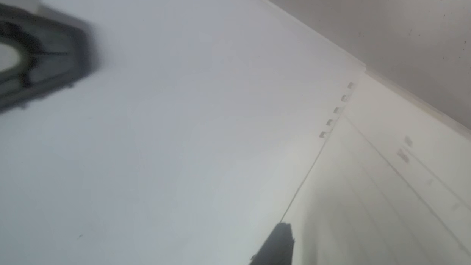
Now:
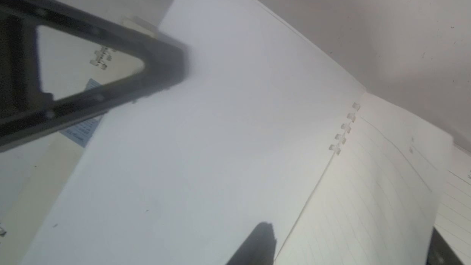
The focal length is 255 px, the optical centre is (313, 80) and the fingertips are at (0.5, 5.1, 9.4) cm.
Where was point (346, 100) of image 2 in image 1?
[336, 82]
